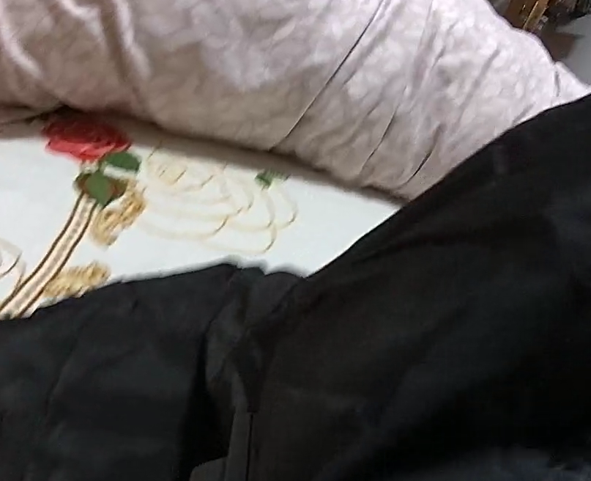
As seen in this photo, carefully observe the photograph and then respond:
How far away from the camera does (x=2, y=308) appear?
24.4cm

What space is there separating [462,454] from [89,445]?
0.145 m

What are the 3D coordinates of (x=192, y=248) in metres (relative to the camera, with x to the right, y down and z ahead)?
(-0.082, 0.005, 0.353)

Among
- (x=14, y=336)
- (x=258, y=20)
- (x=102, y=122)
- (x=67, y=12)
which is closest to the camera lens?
(x=14, y=336)

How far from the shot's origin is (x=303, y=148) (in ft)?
1.677

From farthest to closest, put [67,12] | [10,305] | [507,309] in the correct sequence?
[67,12]
[10,305]
[507,309]

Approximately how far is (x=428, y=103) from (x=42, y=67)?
409 millimetres

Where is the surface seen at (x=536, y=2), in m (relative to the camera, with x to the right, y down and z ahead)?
(1.140, -1.163, 1.702)

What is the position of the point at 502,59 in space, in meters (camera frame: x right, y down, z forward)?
(0.268, -0.241, 0.510)

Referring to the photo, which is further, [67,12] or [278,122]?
[278,122]

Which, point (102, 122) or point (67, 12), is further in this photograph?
point (102, 122)

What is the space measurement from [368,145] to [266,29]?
0.176 meters

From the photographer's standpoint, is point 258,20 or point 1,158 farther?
point 258,20

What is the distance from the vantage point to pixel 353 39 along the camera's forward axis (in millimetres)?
446

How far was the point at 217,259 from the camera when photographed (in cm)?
35.2

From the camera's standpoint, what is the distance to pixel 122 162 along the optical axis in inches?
16.26

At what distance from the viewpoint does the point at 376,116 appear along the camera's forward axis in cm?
48.9

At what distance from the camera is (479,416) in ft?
0.193

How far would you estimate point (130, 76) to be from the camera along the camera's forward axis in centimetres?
39.5

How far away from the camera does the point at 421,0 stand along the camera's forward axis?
1.663 ft

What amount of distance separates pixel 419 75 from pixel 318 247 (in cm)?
24.5

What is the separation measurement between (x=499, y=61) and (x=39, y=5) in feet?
1.703
